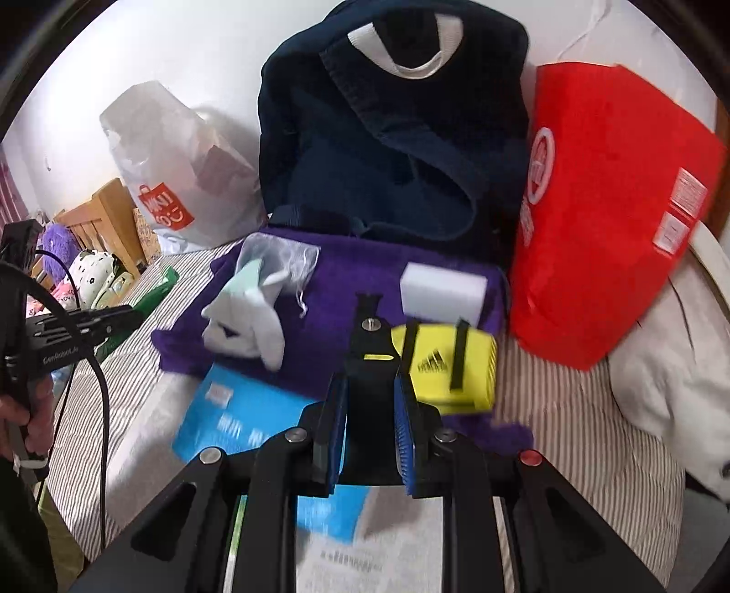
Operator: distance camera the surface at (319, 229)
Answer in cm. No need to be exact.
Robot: 36 centimetres or so.
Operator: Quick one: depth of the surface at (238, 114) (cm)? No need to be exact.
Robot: It's 39 centimetres away.
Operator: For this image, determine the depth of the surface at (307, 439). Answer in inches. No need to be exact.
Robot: Roughly 3 inches.
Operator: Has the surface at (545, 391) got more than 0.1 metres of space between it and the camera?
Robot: yes
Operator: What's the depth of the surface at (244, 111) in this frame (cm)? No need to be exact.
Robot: The camera is 39 centimetres from the surface at (244, 111).
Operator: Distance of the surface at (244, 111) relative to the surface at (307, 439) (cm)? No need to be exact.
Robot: Roughly 55 centimetres in a straight line.
